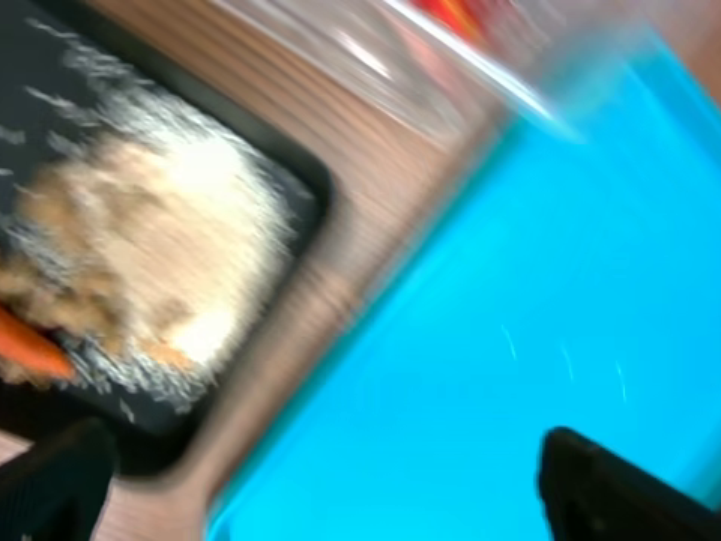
Between point 17,166 and point 651,337, the lens is nearest to point 17,166.
Between point 615,26 and point 87,84, the lens is nearest to point 87,84.
Between point 368,24 and point 526,265, the lens is nearest to point 368,24.
As far as I can tell, point 640,66 is 28.8cm from the camera.
Straight-line distance, point 526,265 to point 87,84: 25.8cm.
A string stretched from point 17,166 to point 615,26 would measure 32.6cm.
